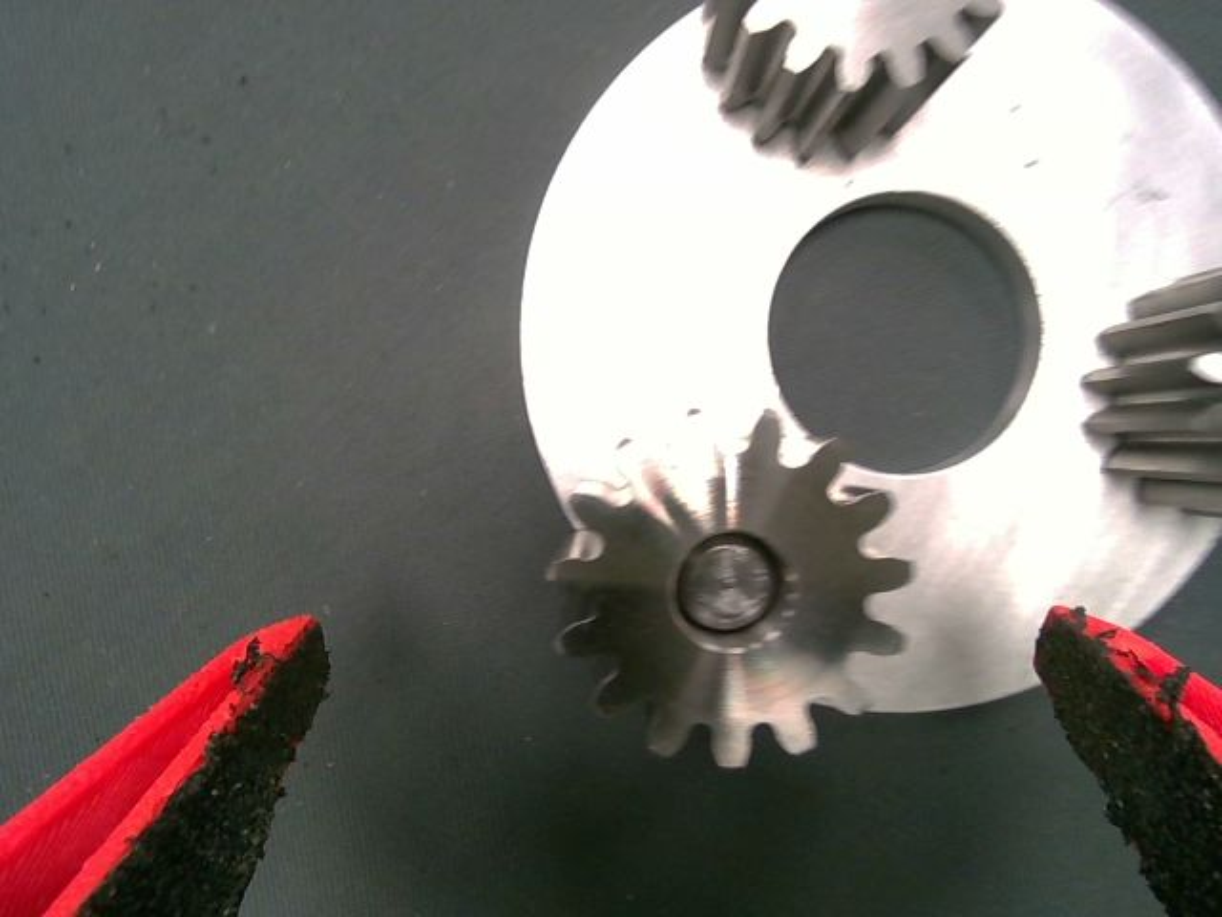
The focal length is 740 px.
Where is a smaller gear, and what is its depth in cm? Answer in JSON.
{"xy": [718, 572], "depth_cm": 9.9}
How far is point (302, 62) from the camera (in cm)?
13.5
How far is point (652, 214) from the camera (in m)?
0.130
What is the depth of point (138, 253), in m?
0.135
